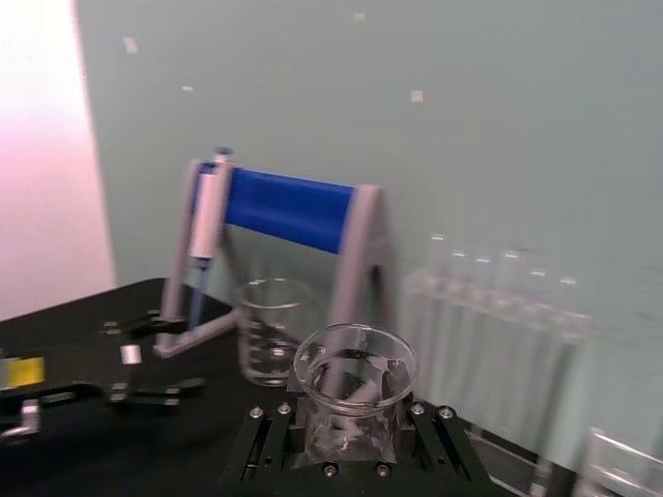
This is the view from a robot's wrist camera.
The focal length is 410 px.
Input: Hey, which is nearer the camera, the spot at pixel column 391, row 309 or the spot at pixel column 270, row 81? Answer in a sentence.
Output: The nearer one is the spot at pixel column 391, row 309.
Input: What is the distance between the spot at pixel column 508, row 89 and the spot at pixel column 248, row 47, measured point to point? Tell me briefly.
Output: Close to 369 mm.
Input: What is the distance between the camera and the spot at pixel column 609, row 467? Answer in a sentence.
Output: It's 381 mm away.
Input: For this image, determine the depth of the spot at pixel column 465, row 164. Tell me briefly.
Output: Roughly 414 mm.
